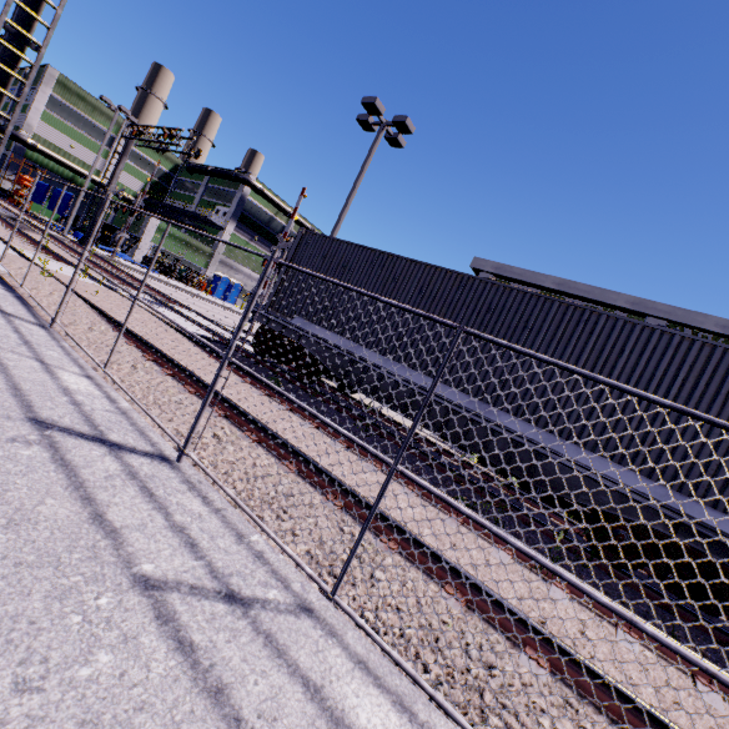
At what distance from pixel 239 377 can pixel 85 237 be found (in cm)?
2691

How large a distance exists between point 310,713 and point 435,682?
30.1 inches

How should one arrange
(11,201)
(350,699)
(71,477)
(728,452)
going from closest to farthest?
1. (350,699)
2. (71,477)
3. (728,452)
4. (11,201)

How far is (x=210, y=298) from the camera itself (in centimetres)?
3627

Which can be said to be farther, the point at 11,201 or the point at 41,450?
the point at 11,201

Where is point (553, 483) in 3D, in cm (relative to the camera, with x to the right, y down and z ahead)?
(328, 207, 690)

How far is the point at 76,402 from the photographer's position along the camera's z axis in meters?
4.20

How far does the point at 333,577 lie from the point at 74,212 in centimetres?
3552

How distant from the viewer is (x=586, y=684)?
291cm

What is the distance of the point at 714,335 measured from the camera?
2012 cm

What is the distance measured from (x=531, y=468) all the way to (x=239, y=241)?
49.7 m

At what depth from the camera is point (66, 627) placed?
6.13ft

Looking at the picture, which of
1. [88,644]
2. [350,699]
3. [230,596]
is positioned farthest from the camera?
[230,596]

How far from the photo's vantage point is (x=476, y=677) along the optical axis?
105 inches

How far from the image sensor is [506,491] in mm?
9407

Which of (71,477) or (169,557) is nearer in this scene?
(169,557)

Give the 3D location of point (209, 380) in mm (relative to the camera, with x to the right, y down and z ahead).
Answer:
(-2723, 272, 7001)

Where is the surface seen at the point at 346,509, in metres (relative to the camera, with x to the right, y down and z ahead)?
(-0.19, 1.53, 4.20)

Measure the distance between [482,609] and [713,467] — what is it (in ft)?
16.3

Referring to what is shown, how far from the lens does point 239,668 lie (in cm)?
206

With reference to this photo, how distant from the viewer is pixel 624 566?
6.32 meters

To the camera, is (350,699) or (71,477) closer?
(350,699)

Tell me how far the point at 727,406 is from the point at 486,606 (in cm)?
538
